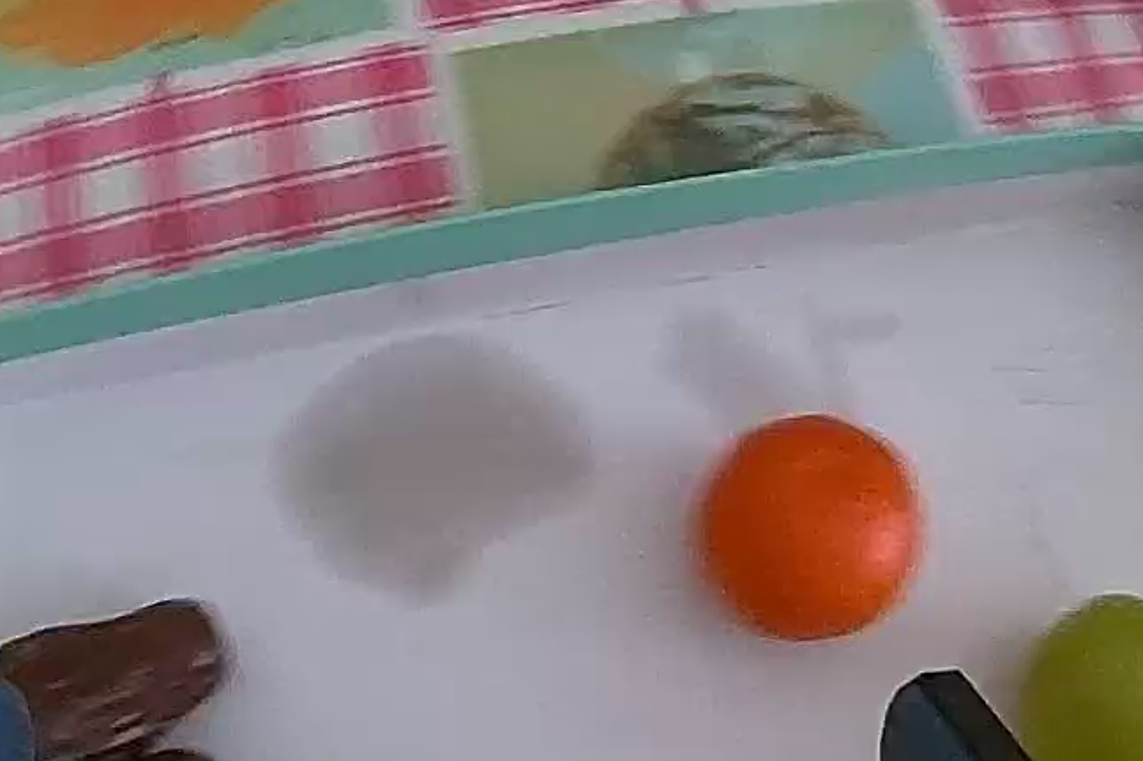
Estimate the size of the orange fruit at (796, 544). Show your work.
Real size ≈ 3.7 cm
Edges: (740, 616), (880, 441)
Size in pixels = sqrt((880 - 740)^2 + (616 - 441)^2) = 224 px
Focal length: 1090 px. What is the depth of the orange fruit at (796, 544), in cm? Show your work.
Distance from the camera = focal length * real size / size in pixels = 1090 * 3.7 / 224 = 18.0 cm
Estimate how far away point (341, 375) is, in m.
0.209
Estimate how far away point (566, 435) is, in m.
0.202
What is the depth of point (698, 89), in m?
0.225
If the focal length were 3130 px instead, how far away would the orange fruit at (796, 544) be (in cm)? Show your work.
Distance from the camera = focal length * real size / size in pixels = 3130 * 3.7 / 224 = 51.7 cm
